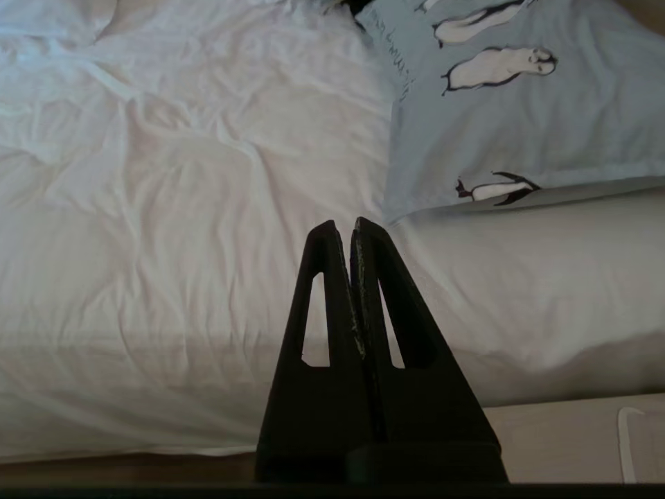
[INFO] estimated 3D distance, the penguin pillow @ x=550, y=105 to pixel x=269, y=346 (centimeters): 36.5
